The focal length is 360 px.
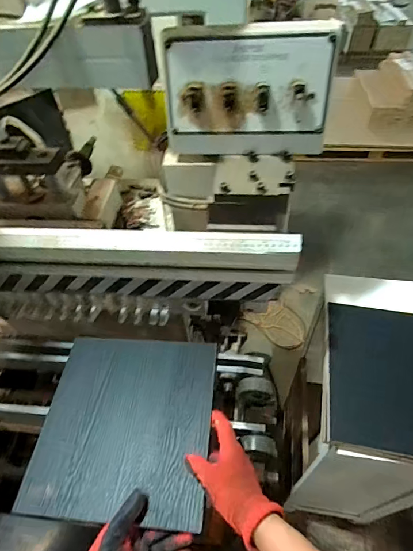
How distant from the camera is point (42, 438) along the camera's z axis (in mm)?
559

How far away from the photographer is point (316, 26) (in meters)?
0.444

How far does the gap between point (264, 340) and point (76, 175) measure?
1.088 meters

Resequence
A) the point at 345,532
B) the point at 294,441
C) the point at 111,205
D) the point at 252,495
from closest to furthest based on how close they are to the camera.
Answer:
the point at 252,495 → the point at 111,205 → the point at 294,441 → the point at 345,532

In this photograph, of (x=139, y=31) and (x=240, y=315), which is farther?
(x=240, y=315)

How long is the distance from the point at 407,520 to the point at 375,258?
143.6 centimetres

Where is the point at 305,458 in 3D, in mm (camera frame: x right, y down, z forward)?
(256, 473, 922)

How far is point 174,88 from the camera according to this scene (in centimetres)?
49.9

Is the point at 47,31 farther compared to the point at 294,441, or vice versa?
the point at 294,441

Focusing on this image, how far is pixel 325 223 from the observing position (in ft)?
7.044

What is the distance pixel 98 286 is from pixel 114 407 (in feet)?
0.677

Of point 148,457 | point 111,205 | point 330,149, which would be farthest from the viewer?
point 330,149

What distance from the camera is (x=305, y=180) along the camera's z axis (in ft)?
6.969

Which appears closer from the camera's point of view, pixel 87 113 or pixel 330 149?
pixel 87 113

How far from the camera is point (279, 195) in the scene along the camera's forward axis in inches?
19.44

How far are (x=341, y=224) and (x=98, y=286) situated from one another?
6.055 ft

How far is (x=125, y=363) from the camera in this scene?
0.639 meters

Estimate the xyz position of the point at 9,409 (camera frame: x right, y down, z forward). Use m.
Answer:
(-0.411, 0.280, 0.746)

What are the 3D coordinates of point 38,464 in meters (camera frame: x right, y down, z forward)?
(-0.252, 0.284, 0.537)

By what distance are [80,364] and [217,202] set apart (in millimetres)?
378

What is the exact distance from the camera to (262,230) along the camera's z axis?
1.730 ft

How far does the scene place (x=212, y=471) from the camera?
0.478m

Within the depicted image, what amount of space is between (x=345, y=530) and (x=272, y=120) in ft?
4.484
